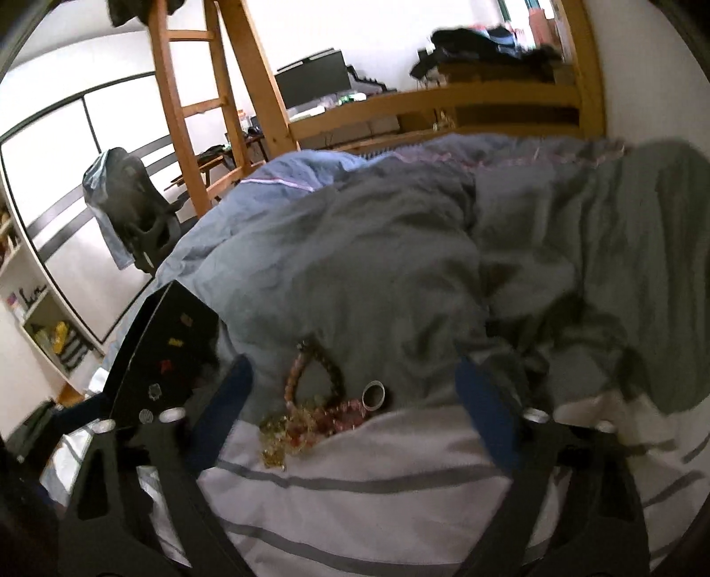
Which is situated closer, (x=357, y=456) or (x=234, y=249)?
(x=357, y=456)

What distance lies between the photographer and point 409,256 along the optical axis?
21.0cm

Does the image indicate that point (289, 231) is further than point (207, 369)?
Yes

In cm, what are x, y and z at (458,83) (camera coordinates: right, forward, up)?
(32.8, 65.4, 65.2)

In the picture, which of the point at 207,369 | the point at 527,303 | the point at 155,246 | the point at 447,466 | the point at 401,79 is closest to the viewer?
the point at 447,466

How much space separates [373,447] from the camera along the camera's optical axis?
0.148 m

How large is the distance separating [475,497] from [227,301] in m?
0.291

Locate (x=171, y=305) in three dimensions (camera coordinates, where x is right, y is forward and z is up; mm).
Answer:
(-183, 229, -17)

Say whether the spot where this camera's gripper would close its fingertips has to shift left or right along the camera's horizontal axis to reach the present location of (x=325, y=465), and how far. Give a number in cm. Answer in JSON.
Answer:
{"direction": "left", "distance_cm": 2.2}

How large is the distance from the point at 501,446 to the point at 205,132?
2808 mm

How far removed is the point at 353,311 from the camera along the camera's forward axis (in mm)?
220

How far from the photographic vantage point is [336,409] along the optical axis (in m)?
0.193

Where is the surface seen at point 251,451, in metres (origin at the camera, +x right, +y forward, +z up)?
(-0.089, 0.193, -0.140)

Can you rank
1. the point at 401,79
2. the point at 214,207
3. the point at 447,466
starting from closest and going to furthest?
the point at 447,466 < the point at 214,207 < the point at 401,79

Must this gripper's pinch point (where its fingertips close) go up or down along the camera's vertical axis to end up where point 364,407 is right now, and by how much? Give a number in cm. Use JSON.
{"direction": "down", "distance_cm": 4.8}

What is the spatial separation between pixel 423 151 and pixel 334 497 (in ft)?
1.922

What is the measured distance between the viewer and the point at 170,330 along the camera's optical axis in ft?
0.730

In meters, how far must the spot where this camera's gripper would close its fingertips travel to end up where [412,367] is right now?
0.048

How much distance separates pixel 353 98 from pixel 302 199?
139.4cm

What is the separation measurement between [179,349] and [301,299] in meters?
0.137

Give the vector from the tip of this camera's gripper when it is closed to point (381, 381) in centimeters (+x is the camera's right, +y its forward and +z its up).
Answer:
(1.7, 5.4, -2.9)

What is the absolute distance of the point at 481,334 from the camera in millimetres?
154

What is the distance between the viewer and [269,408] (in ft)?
0.732

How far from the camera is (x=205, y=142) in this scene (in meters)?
2.034

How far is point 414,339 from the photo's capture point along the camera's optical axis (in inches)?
6.62

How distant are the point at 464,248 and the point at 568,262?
0.463 ft
